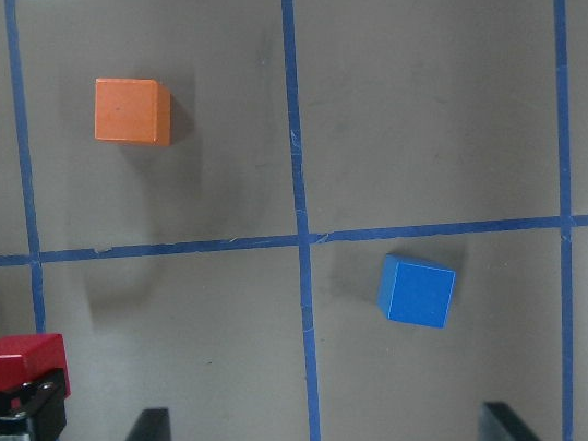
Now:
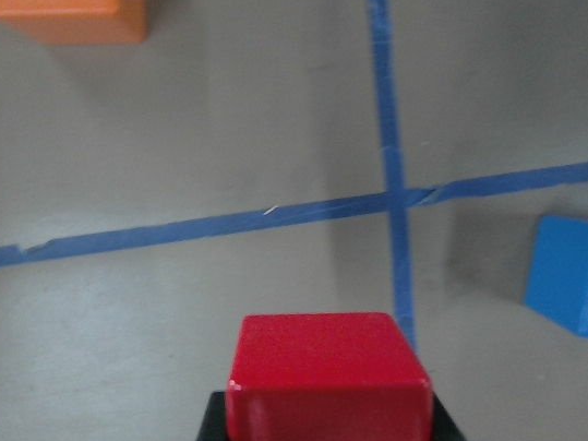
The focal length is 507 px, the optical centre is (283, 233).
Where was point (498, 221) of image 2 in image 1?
[361, 255]
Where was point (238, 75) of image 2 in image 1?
[219, 166]
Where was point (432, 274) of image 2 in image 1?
[322, 283]
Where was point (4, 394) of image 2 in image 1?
[78, 332]
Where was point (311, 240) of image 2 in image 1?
[254, 258]
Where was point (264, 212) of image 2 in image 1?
[229, 240]
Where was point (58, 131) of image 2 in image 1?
[121, 190]
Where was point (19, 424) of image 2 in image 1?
[84, 349]
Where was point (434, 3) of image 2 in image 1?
[328, 134]
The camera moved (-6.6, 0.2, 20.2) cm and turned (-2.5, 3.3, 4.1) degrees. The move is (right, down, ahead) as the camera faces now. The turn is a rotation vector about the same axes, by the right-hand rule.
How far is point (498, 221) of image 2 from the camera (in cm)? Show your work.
In image 1: (361, 255)
Lens distortion: small
Without the rotation = (361, 255) rotated by (2.5, -3.3, -4.1) degrees = (332, 228)
Disparity in x = 332 - 498 = -166 px
Pixels from centre = 332 - 283 = 49 px
Depth = (focal length * move right - pixels from centre * move ahead) / disparity = (507 * (-6.6) - 49 * 20.2) / (-166) = (-3346.2 - 989.8) / (-166) = -4336 / (-166) = 26.1 cm
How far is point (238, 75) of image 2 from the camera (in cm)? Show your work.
In image 1: (219, 166)
Lens distortion: small
Without the rotation = (219, 166) rotated by (2.5, -3.3, -4.1) degrees = (183, 149)
Disparity in y = 149 - 75 = 74 px
Pixels from centre = 149 - 233 = -84 px
Depth = (focal length * move down - pixels from centre * move ahead) / disparity = (507 * 0.2 - (-84) * 20.2) / 74 = (101.4 - (-1696.8)) / 74 = 1798.2 / 74 = 24.3 cm
